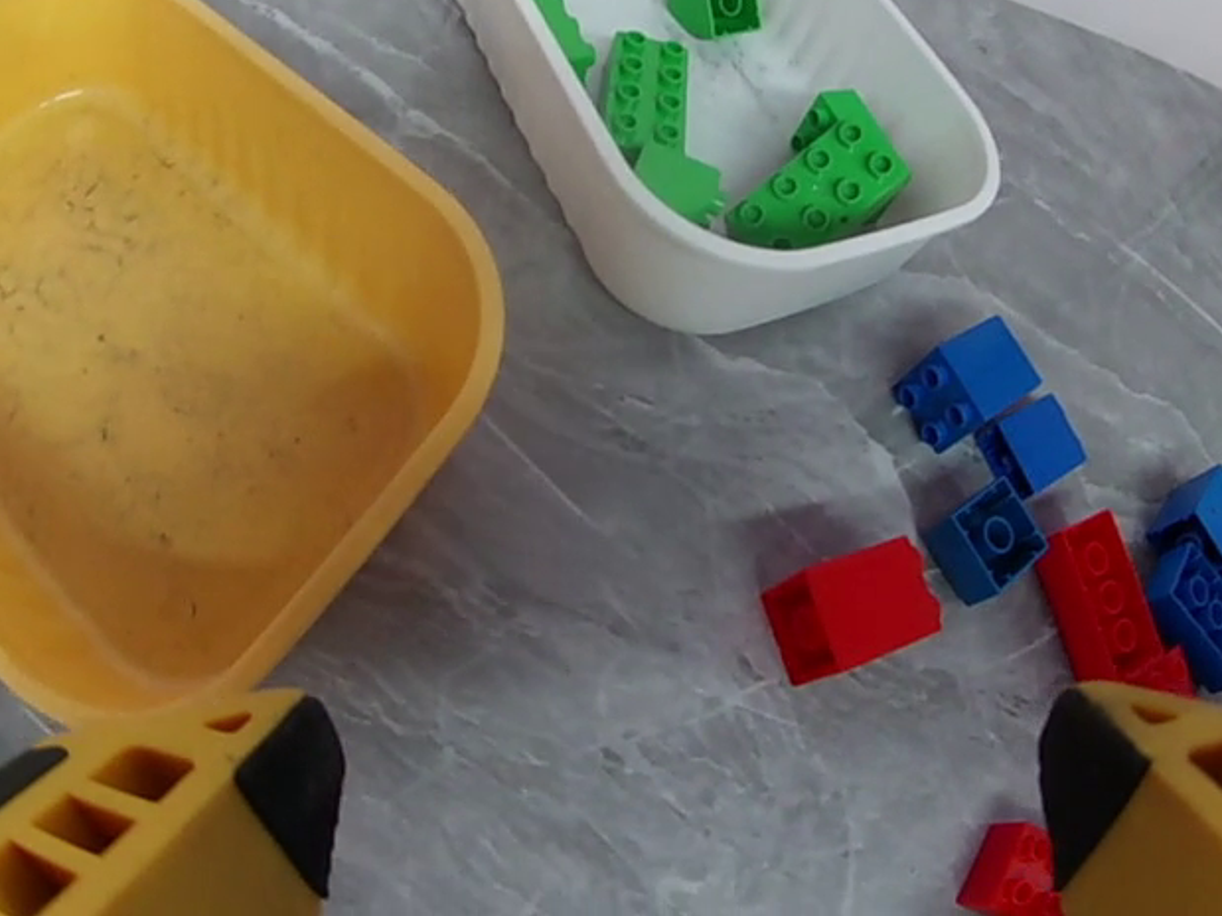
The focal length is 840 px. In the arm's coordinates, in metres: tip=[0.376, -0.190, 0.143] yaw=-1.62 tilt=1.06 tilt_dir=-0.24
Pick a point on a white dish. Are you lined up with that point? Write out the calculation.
White dish: at (721, 281)
Where the gripper would land, going straight down: (535, 766)
Gap right in the image ~ 0.037 m
Gap up in the image ~ 0.135 m
Image right, in the arm's axes = (cos(yaw), sin(yaw)) = (cos(-1.62), sin(-1.62)) = (-0.049, -0.999)
Image up, in the arm's axes = (-sin(yaw), cos(yaw)) = (0.999, -0.049)
Move = gap right * image right + gap up * image up = 0.037 * (-0.049, -0.999) + 0.135 * (0.999, -0.049) = (0.133, -0.044) m
Target = tip + move = (0.376, -0.190) + (0.133, -0.044) = (0.509, -0.234) m
Length of the move = sqrt(0.133**2 + (-0.044)**2) = 0.140 m
Lined up (within 0.02 m)? 0.140 >= 0.02, so no
